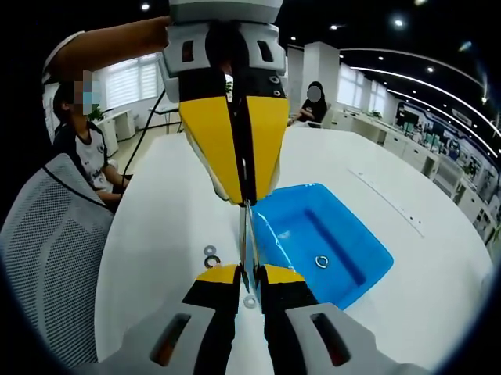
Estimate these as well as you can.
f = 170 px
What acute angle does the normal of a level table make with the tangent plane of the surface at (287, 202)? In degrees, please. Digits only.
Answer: 2
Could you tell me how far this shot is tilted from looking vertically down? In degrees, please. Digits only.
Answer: 56
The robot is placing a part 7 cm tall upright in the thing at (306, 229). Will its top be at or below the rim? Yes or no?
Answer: no
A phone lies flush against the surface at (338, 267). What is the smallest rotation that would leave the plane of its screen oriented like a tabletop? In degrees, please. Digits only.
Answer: 0
